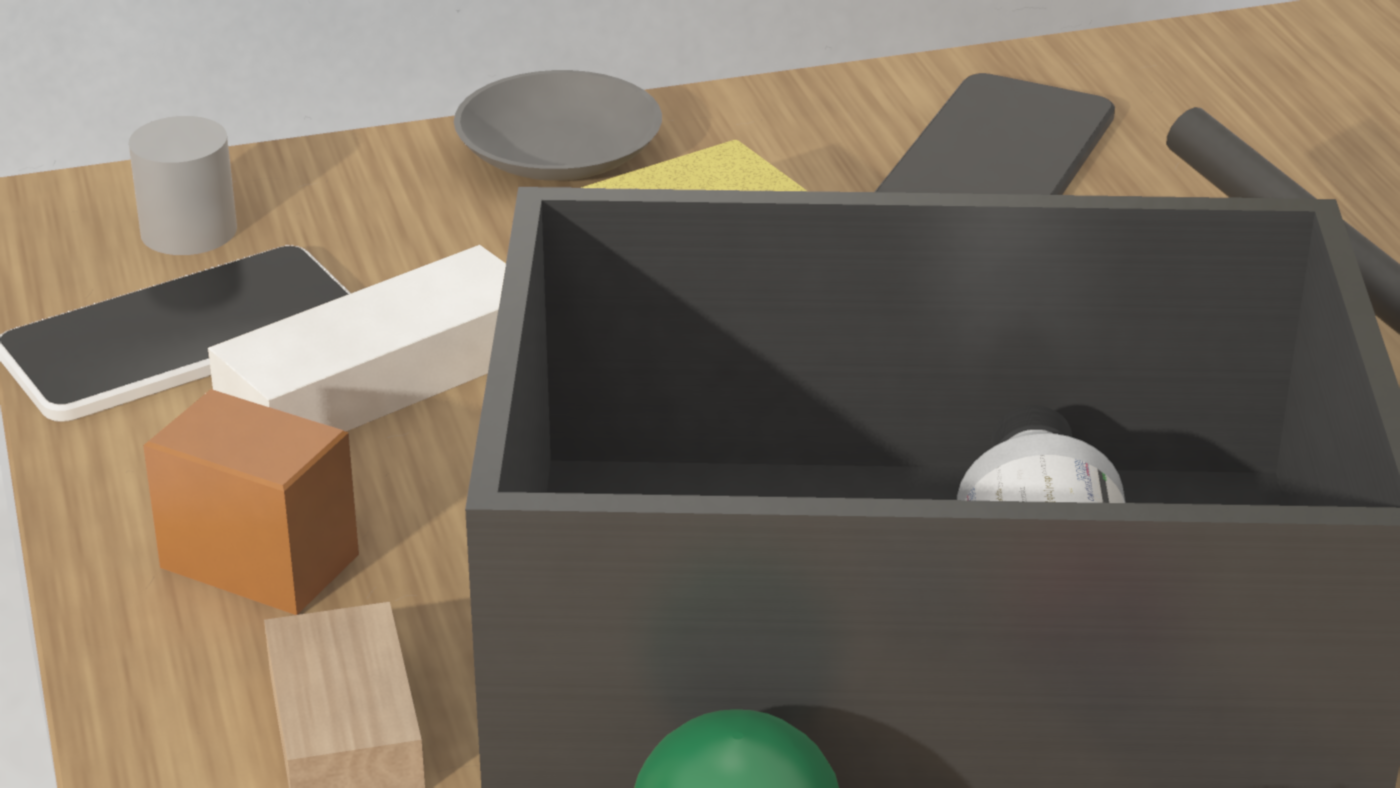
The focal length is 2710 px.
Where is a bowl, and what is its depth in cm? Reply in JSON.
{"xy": [558, 123], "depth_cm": 128.3}
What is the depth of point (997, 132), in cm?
126.8
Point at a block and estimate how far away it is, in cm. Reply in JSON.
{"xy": [252, 500], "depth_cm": 95.8}
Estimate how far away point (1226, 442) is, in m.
1.043
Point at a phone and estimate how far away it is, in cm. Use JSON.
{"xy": [1003, 140], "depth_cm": 126.1}
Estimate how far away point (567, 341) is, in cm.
102.5
